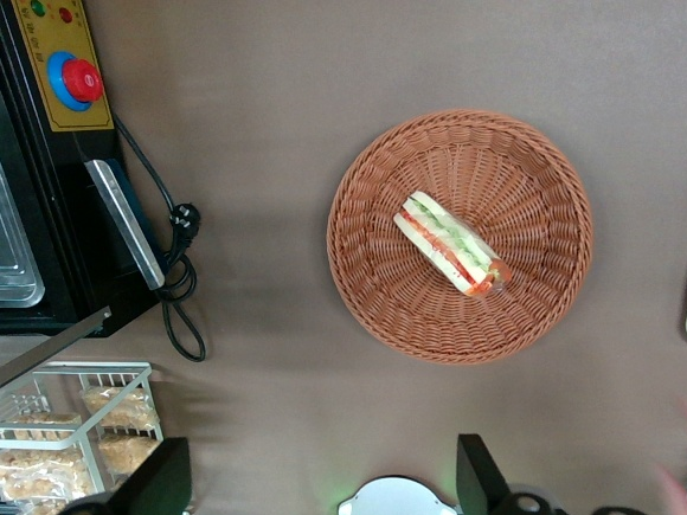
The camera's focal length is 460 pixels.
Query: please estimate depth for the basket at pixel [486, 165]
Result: From the lens, the basket at pixel [486, 165] is about 52.3 cm away.
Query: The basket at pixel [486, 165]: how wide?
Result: The true width of the basket at pixel [486, 165] is 29.2 cm.
